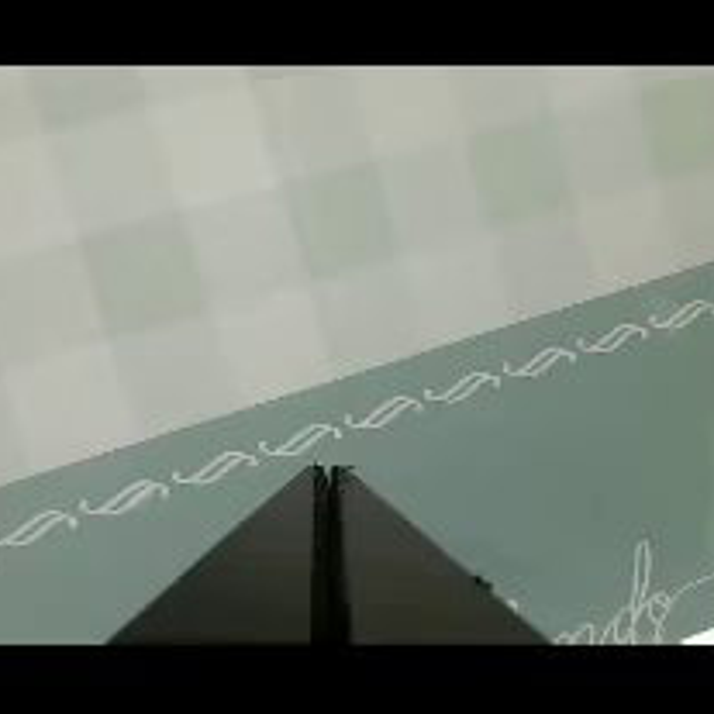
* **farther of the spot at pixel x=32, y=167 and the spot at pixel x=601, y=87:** the spot at pixel x=601, y=87
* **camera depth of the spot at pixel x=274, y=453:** 32 cm
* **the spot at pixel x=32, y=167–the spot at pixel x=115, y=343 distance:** 7 cm
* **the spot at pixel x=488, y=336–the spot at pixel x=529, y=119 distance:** 9 cm
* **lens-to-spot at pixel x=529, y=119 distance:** 35 cm
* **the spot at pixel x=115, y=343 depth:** 31 cm
